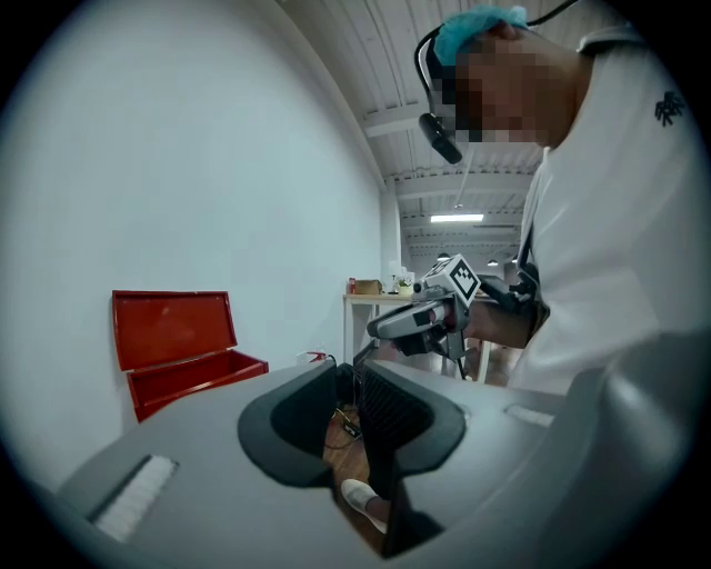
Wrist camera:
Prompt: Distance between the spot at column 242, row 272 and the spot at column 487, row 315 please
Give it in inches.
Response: 29.7 inches

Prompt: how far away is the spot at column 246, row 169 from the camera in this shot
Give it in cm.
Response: 55.4 centimeters

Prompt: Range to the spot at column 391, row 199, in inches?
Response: 85.6 inches

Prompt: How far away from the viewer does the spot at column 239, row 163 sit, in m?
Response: 0.521 meters

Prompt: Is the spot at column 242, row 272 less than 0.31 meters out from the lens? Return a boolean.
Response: False

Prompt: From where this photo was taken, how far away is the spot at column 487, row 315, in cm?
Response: 27.3 centimeters

